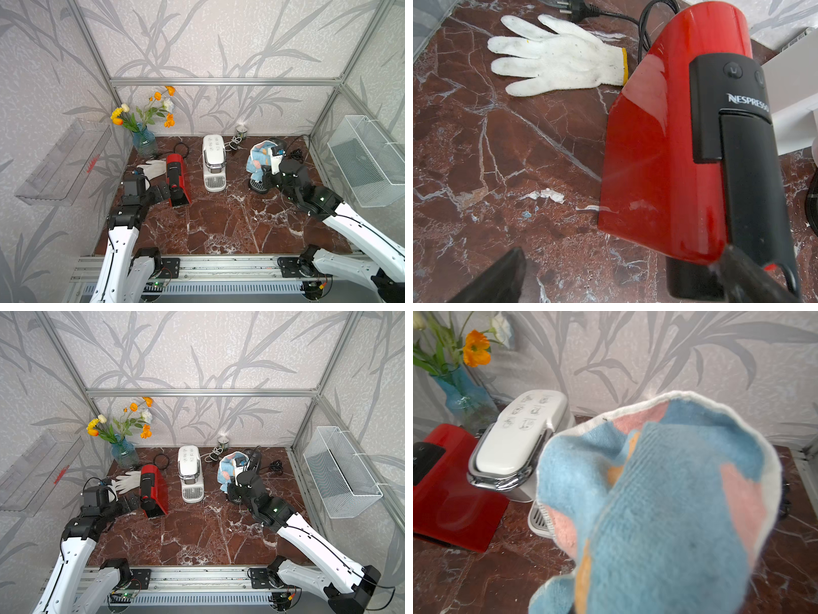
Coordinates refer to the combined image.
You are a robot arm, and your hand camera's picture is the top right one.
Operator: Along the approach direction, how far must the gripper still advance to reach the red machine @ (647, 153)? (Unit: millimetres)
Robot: 90 millimetres
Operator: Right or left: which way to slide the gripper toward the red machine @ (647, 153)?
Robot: right
